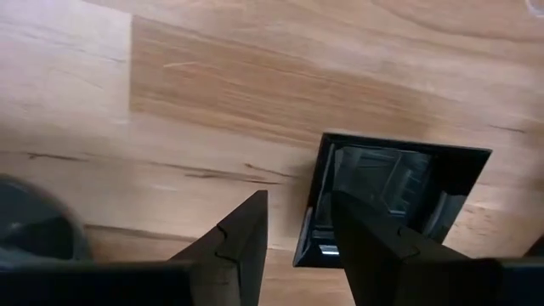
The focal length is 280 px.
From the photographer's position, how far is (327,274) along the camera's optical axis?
0.146 meters

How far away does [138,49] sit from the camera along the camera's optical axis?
0.297 ft

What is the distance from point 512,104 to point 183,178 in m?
0.136

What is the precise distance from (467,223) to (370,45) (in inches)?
4.12

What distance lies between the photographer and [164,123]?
0.103 metres

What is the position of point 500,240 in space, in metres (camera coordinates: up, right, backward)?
(-0.046, 0.117, -0.143)

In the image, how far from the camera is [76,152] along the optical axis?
10.5 cm

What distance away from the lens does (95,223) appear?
121mm

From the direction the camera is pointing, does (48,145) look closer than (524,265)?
No

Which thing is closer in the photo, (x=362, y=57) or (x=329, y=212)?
(x=362, y=57)

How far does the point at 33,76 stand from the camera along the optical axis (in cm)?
9.2

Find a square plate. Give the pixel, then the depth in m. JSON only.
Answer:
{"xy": [391, 200], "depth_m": 0.123}

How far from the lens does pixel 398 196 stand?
123 mm

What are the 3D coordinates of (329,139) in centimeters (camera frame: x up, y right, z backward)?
(0.5, 2.1, -11.0)

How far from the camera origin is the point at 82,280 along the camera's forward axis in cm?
3.5

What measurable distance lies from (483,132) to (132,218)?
0.155 meters

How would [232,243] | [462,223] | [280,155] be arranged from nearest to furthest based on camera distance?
[232,243] → [280,155] → [462,223]
